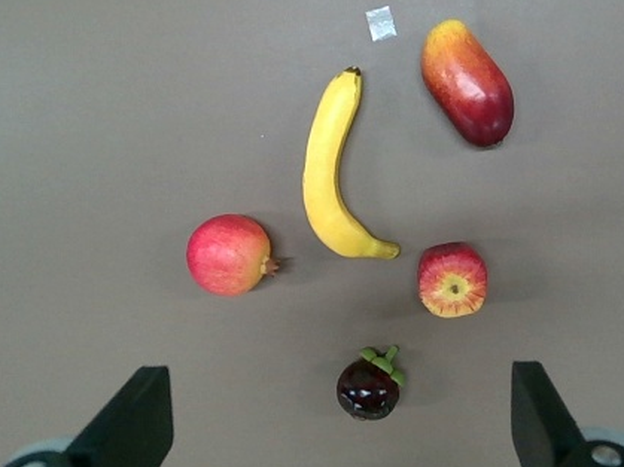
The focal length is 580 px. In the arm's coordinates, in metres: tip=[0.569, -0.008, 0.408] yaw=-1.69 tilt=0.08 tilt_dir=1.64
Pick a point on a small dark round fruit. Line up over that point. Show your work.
Small dark round fruit: pixel (367, 384)
Spot straight below the gripper: (405, 178)
Error right in the picture ~ -0.037 m
Error up in the picture ~ -0.188 m
Picture right, in the arm's axes = (cos(yaw), sin(yaw)) = (cos(-1.69), sin(-1.69)) = (-0.119, -0.993)
Picture up, in the arm's axes = (-sin(yaw), cos(yaw)) = (0.993, -0.119)
Move = error right * picture right + error up * picture up = -0.037 * (-0.119, -0.993) + (-0.188) * (0.993, -0.119) = (-0.182, 0.059) m
New position = tip + move = (0.569, -0.008) + (-0.182, 0.059) = (0.387, 0.051) m
Distance to move = sqrt((-0.182)**2 + 0.059**2) = 0.191 m
Already lined up (within 0.02 m)? 0.191 >= 0.02, so no
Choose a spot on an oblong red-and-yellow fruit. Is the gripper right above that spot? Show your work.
Oblong red-and-yellow fruit: pixel (466, 84)
Spot straight below the gripper: (405, 178)
Error right in the picture ~ 0.058 m
Error up in the picture ~ 0.090 m
Picture right, in the arm's axes = (cos(yaw), sin(yaw)) = (cos(-1.69), sin(-1.69)) = (-0.119, -0.993)
Picture up, in the arm's axes = (-sin(yaw), cos(yaw)) = (0.993, -0.119)
Move = error right * picture right + error up * picture up = 0.058 * (-0.119, -0.993) + 0.090 * (0.993, -0.119) = (0.082, -0.068) m
New position = tip + move = (0.569, -0.008) + (0.082, -0.068) = (0.651, -0.076) m
Distance to move = sqrt(0.082**2 + (-0.068)**2) = 0.107 m
Lined up (within 0.02 m)? 0.107 >= 0.02, so no
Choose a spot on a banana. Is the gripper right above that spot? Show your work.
Banana: pixel (329, 170)
Spot straight below the gripper: (405, 178)
Error right in the picture ~ -0.070 m
Error up in the picture ~ 0.013 m
Picture right, in the arm's axes = (cos(yaw), sin(yaw)) = (cos(-1.69), sin(-1.69)) = (-0.119, -0.993)
Picture up, in the arm's axes = (-sin(yaw), cos(yaw)) = (0.993, -0.119)
Move = error right * picture right + error up * picture up = -0.070 * (-0.119, -0.993) + 0.013 * (0.993, -0.119) = (0.021, 0.068) m
New position = tip + move = (0.569, -0.008) + (0.021, 0.068) = (0.590, 0.060) m
Distance to move = sqrt(0.021**2 + 0.068**2) = 0.071 m
Lined up (within 0.02 m)? 0.071 >= 0.02, so no
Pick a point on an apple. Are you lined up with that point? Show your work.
Apple: pixel (454, 278)
Spot straight below the gripper: (405, 178)
Error right in the picture ~ 0.045 m
Error up in the picture ~ -0.084 m
Picture right, in the arm's axes = (cos(yaw), sin(yaw)) = (cos(-1.69), sin(-1.69)) = (-0.119, -0.993)
Picture up, in the arm's axes = (-sin(yaw), cos(yaw)) = (0.993, -0.119)
Move = error right * picture right + error up * picture up = 0.045 * (-0.119, -0.993) + (-0.084) * (0.993, -0.119) = (-0.089, -0.035) m
New position = tip + move = (0.569, -0.008) + (-0.089, -0.035) = (0.480, -0.043) m
Distance to move = sqrt((-0.089)**2 + (-0.035)**2) = 0.096 m
Lined up (within 0.02 m)? 0.096 >= 0.02, so no
